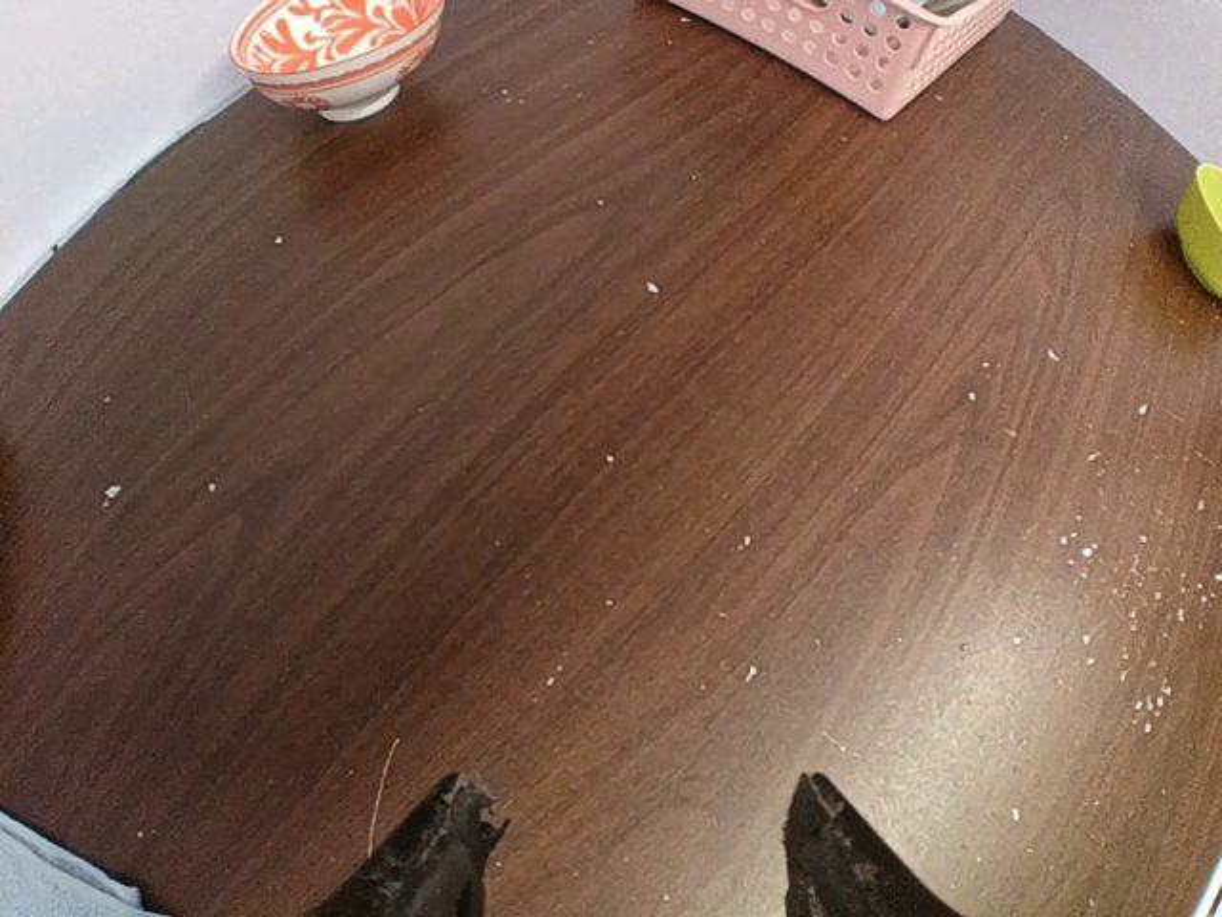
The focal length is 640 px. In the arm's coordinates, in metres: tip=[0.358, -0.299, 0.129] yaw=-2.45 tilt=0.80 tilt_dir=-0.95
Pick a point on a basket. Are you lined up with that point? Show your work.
Basket: pixel (871, 48)
Going straight down, the gripper lands at: (609, 762)
Gap right in the image ~ 0.136 m
Gap up in the image ~ 0.340 m
Image right, in the arm's axes = (cos(yaw), sin(yaw)) = (cos(-2.45), sin(-2.45)) = (-0.770, -0.638)
Image up, in the arm's axes = (-sin(yaw), cos(yaw)) = (0.638, -0.770)
Move = gap right * image right + gap up * image up = 0.136 * (-0.770, -0.638) + 0.340 * (0.638, -0.770) = (0.112, -0.349) m
New position = tip + move = (0.358, -0.299) + (0.112, -0.349) = (0.470, -0.648) m
Length of the move = sqrt(0.112**2 + (-0.349)**2) = 0.367 m
Lined up (within 0.02 m)? 0.367 >= 0.02, so no
